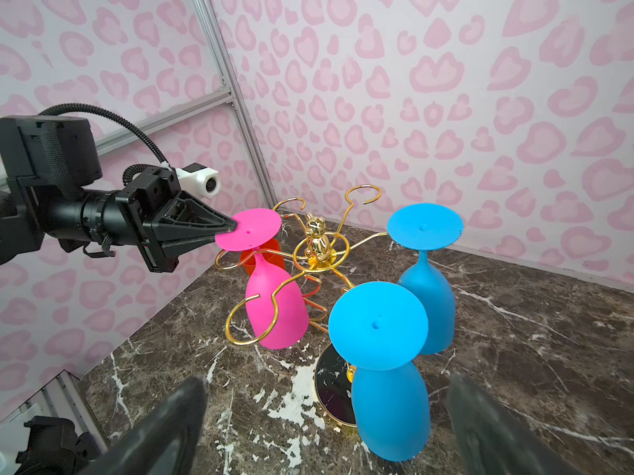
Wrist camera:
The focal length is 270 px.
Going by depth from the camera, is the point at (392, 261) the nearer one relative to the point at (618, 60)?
No.
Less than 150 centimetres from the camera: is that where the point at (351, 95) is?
Yes.
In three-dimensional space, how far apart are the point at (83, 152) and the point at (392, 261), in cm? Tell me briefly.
roughly 60.5 centimetres
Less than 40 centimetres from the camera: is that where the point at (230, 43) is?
No.
